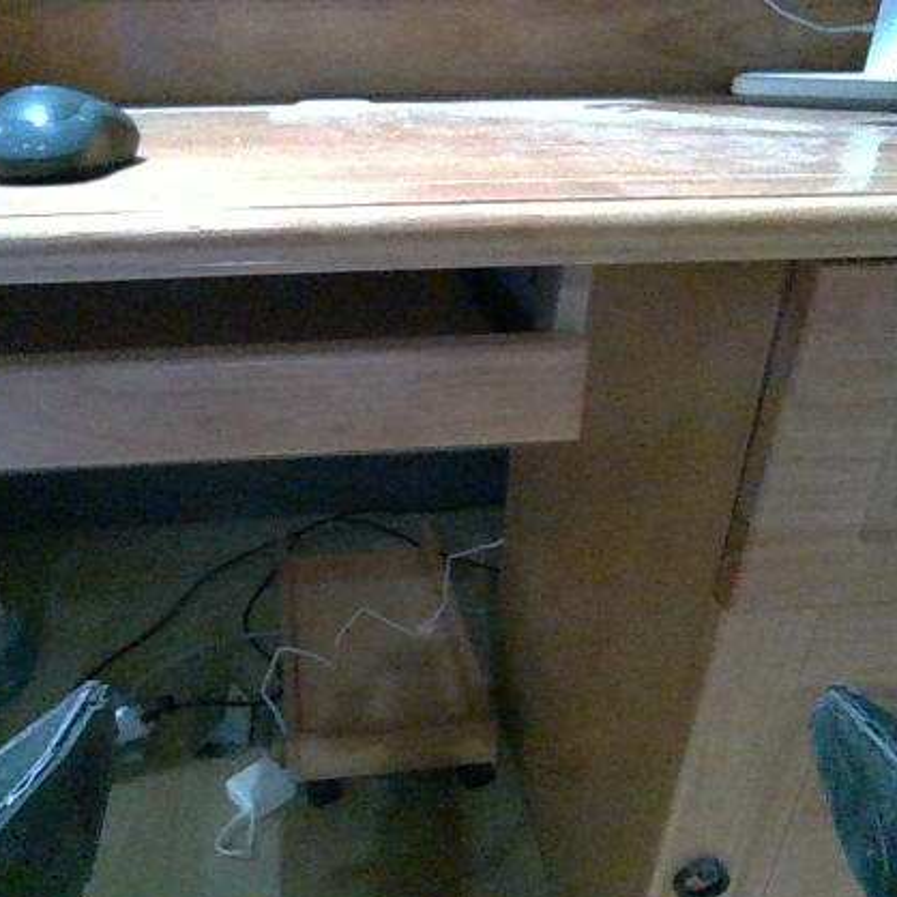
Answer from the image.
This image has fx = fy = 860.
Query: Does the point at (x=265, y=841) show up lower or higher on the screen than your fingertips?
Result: lower
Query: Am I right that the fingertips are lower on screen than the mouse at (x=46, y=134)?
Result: yes
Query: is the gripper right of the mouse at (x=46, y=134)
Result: yes
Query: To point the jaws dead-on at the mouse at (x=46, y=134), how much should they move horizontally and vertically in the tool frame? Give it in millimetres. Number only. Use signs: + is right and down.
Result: [-161, -31]
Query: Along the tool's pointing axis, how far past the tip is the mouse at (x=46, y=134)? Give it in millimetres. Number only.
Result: 338
